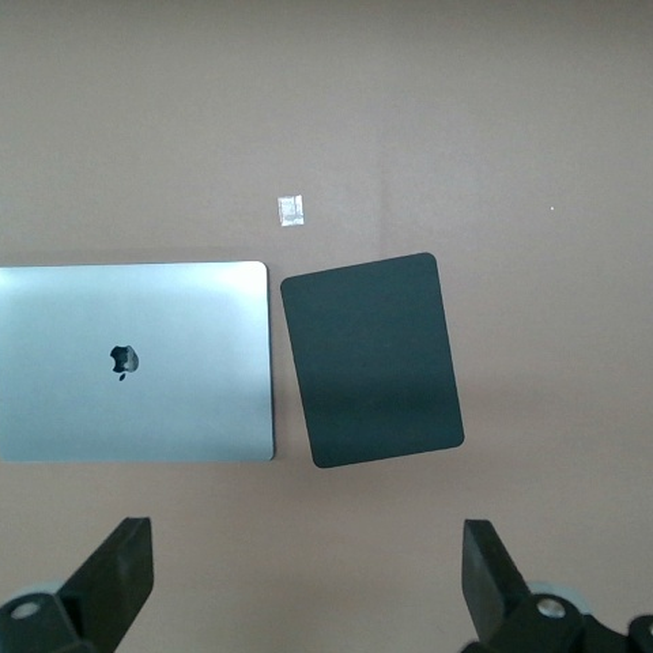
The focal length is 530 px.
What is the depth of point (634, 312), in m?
0.537
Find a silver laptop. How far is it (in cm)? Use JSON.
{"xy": [121, 361], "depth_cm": 55.2}
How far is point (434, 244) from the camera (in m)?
0.538
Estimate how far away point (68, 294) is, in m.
0.547
